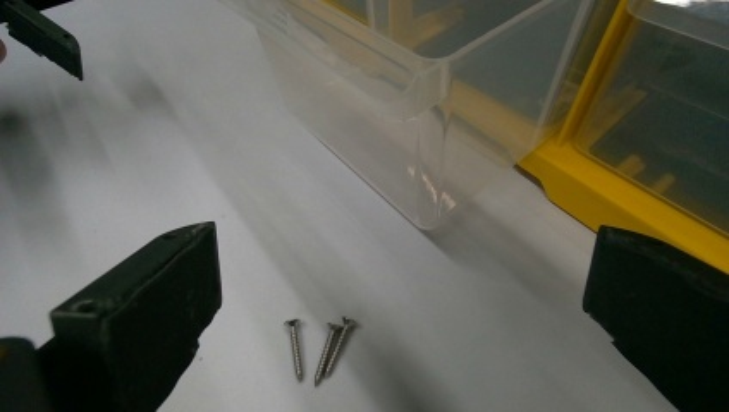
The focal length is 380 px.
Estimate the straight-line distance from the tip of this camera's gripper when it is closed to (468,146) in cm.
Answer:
4.5

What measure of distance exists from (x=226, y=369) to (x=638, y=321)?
0.144m

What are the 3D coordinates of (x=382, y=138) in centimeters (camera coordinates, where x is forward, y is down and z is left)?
(13.9, -2.5, -0.7)

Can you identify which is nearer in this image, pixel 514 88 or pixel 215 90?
pixel 514 88

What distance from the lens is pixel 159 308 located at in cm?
6.4

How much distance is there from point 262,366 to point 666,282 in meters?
0.139

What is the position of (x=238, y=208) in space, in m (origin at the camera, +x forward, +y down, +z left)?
(0.202, 0.002, 0.068)

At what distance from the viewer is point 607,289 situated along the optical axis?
81mm

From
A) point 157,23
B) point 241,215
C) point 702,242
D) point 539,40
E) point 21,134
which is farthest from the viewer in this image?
point 157,23

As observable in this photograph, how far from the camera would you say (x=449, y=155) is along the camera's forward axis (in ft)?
0.425

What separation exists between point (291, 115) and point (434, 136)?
14.9cm

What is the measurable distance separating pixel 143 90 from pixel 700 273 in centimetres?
32.1

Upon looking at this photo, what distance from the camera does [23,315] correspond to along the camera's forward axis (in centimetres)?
17.6

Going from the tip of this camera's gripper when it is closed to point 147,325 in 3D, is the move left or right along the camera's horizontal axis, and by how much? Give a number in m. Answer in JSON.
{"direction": "left", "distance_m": 0.044}

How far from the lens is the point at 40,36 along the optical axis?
0.198m

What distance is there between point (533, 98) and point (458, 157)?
39 millimetres

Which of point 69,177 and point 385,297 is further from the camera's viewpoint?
point 69,177

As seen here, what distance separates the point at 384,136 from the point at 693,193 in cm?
12.2

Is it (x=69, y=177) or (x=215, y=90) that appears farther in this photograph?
(x=215, y=90)

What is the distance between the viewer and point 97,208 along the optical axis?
0.692 feet

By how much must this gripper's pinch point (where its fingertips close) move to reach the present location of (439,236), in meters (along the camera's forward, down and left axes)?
(0.070, 0.008, -0.028)

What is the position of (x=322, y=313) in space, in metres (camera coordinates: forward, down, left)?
(0.164, 0.047, 0.018)

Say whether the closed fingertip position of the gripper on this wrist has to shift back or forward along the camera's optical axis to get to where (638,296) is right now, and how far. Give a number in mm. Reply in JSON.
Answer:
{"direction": "back", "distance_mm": 38}

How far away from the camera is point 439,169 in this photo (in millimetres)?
132

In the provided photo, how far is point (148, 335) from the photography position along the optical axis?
61 mm

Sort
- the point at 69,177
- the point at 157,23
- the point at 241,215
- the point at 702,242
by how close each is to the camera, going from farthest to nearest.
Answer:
the point at 157,23, the point at 69,177, the point at 241,215, the point at 702,242

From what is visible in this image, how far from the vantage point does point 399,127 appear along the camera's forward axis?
0.123 m
